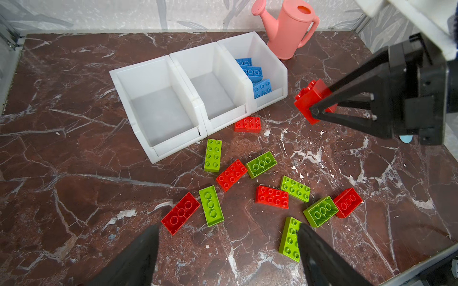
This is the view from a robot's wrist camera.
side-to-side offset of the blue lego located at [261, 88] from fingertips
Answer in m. right: 0.087 metres
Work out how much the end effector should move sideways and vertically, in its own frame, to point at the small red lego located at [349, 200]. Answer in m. right: 0.264 metres, down: 0.172 metres
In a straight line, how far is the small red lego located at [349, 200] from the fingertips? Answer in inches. 14.5 inches
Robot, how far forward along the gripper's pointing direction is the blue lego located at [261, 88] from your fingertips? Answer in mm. 344 millimetres
